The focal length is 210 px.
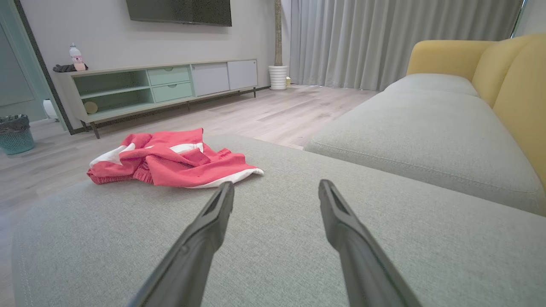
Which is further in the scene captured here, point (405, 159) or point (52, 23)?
point (52, 23)

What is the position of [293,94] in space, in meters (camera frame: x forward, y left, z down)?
(3.117, -0.307, -1.126)

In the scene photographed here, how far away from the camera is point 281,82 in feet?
11.39

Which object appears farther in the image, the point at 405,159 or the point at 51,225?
the point at 405,159

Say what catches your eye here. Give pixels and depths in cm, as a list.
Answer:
- TV cabinet [158, 85]: 192.8 cm

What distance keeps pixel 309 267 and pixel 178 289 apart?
17.1cm

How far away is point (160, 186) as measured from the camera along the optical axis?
34.9 centimetres

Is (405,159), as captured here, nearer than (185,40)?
Yes

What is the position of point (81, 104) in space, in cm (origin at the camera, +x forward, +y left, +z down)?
(154.3, 145.6, -50.4)

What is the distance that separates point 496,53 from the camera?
4.312ft

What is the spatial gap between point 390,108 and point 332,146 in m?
0.39

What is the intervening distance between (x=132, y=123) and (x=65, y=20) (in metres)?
0.91

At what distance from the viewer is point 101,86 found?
1.70m

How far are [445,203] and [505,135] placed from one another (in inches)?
22.63

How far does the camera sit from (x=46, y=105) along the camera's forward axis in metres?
2.10

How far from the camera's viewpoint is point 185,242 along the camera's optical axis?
7.2 cm

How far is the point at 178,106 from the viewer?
2.49 metres

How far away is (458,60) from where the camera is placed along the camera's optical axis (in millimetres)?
2007
